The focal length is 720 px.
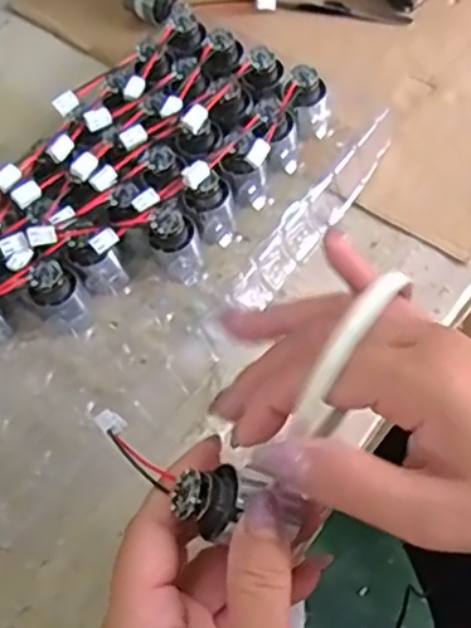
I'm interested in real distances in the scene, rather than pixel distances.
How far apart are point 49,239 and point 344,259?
0.615ft

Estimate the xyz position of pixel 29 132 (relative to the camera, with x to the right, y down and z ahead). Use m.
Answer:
(-0.141, -0.124, 0.522)

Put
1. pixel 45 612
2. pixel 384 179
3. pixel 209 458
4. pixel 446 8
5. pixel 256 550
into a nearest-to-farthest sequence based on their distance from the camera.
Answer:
pixel 256 550 → pixel 209 458 → pixel 45 612 → pixel 384 179 → pixel 446 8

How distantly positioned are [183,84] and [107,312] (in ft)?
0.505

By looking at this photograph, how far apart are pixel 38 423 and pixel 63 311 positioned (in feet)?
0.208

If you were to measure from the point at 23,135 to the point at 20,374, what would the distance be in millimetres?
194

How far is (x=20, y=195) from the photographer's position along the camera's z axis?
0.420 m

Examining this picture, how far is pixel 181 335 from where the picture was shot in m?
0.424

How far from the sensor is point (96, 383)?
416 mm

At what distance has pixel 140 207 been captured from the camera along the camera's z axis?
417 millimetres

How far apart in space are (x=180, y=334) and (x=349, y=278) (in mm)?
160

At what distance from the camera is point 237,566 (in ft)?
0.766

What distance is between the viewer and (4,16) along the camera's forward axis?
23.03 inches

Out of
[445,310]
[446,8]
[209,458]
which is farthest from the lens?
[446,8]

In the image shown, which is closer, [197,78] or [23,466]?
[23,466]

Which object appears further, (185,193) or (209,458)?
(185,193)

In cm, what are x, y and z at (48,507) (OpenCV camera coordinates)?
(-9.6, 10.1, 38.0)

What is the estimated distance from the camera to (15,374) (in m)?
0.410

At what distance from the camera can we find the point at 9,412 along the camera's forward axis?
409 mm

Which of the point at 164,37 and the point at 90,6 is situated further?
the point at 90,6

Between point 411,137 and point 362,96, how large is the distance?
0.047m

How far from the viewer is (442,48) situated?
20.05 inches

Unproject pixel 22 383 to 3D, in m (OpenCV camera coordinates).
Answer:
(-0.116, 0.039, 0.409)
